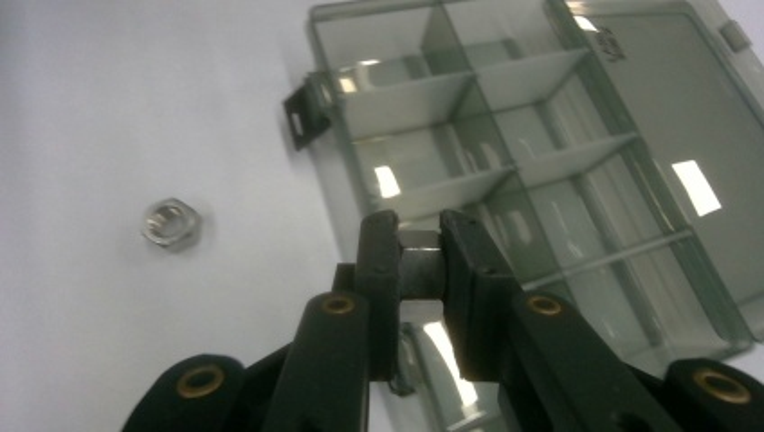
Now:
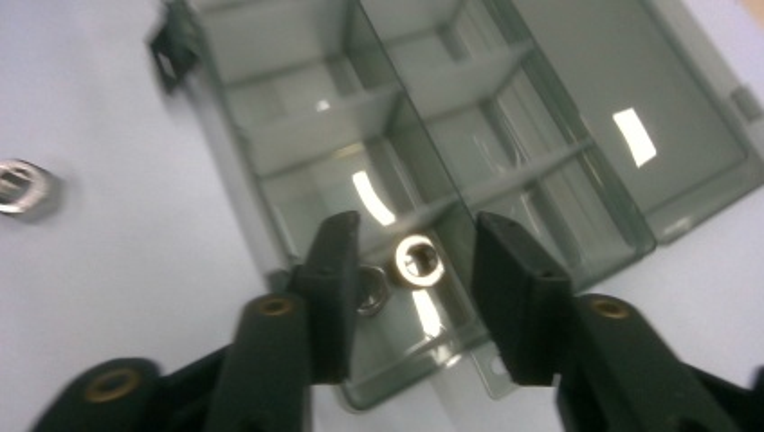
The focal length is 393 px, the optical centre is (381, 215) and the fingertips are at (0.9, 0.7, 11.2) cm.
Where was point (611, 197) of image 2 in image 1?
[706, 288]
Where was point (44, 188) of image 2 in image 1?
[188, 224]
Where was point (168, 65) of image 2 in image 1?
[299, 124]
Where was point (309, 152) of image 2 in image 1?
[417, 211]
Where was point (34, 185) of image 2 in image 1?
[181, 221]
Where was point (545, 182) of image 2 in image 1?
[631, 262]
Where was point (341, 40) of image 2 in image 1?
[450, 110]
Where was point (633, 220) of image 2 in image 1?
[725, 311]
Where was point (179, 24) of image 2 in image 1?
[318, 92]
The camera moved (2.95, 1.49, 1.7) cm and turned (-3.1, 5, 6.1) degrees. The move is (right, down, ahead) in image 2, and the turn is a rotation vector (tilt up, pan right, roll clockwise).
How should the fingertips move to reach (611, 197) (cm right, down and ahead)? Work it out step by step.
In image 1: (706, 288)
Lens distortion: small
With the camera's turn undone = (706, 288) rotated by (3.1, -5, -6.1) degrees = (655, 232)
Shift in x = 655 - 611 = 44 px
Pixels from centre = 655 - 381 = 274 px
Depth = (focal length * move right - pixels from centre * move ahead) / shift = (393 * 2.95 - 274 * 1.7) / 44 = (1159.35 - 465.8) / 44 = 693.55 / 44 = 15.8 cm
Right of the camera = (x - centre x) * depth / focal length = (611 - 381) * 15.8 / 393 = 9.2 cm
Down from the camera = (y - centre y) * depth / focal length = (197 - 215) * 15.8 / 393 = -0.7 cm
Offset = (right, down, depth) - fingertips = (9.2, -0.7, 15.8) - (0.9, 0.7, 11.2) = (8.3, -1.4, 4.6) cm
Would closing now pinch that exact spot? no
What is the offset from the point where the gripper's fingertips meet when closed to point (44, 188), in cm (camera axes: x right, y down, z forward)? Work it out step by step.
In image 1: (188, 224)
Lens distortion: small
With the camera's turn undone = (188, 224) rotated by (3.1, -5, -6.1) degrees = (145, 226)
Shift in x = 145 - 44 = 101 px
Pixels from centre = 145 - 381 = -236 px
Depth = (focal length * move right - pixels from centre * move ahead) / shift = (393 * 2.95 - (-236) * 1.7) / 101 = (1159.35 - (-401.2)) / 101 = 1560.55 / 101 = 15.5 cm
Right of the camera: about -13.5 cm
Down from the camera: about -1.1 cm
Offset = (right, down, depth) - fingertips = (-13.5, -1.1, 15.5) - (0.9, 0.7, 11.2) = (-14.4, -1.8, 4.3) cm
Would closing now pinch that exact spot? no
